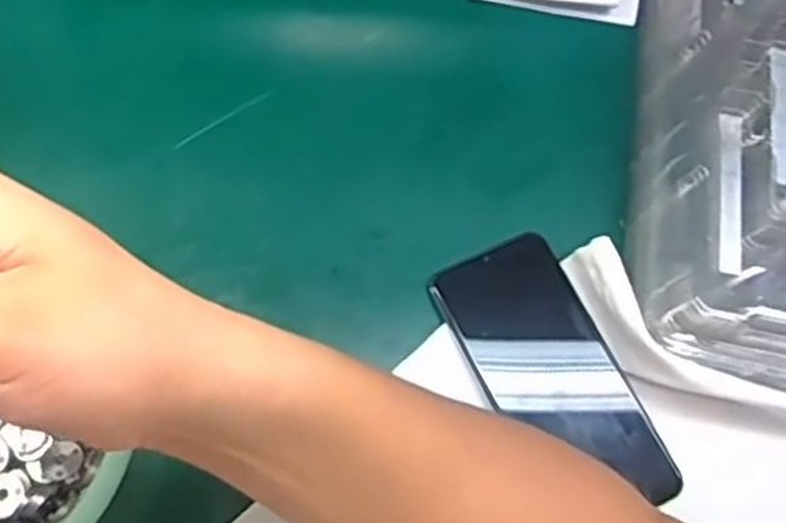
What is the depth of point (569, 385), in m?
0.45
